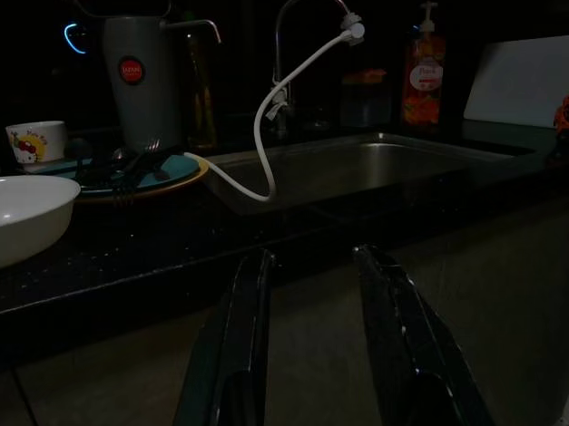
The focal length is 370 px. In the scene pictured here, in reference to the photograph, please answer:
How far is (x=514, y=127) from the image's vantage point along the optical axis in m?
0.830

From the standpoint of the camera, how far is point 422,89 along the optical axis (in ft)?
2.853

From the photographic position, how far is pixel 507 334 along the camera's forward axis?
2.143ft

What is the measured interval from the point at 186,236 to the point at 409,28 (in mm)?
884

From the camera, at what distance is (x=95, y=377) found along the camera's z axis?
0.321m

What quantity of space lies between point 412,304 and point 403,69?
930mm

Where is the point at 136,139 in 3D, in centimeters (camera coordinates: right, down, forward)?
(-26.9, -13.4, 66.4)

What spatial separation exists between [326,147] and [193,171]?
0.451 metres

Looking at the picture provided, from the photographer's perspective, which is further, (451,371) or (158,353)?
(158,353)

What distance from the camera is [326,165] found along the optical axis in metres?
0.868

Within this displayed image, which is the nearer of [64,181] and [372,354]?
[372,354]

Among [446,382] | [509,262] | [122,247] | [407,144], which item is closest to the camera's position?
[446,382]

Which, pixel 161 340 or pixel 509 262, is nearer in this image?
pixel 161 340

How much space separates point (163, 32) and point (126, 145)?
0.696ft

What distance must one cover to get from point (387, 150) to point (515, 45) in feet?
1.294

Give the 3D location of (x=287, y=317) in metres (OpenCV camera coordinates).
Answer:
(0.002, 0.113, 0.397)

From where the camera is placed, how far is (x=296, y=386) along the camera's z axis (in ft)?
1.434

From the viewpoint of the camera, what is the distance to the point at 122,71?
0.615 m

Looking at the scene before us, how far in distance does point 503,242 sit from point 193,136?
0.595m

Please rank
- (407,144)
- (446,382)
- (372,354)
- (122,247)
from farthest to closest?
1. (407,144)
2. (122,247)
3. (372,354)
4. (446,382)

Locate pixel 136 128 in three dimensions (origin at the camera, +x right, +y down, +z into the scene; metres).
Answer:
(-0.266, -0.152, 0.656)

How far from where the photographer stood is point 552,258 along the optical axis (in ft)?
2.101

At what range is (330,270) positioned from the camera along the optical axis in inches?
15.75
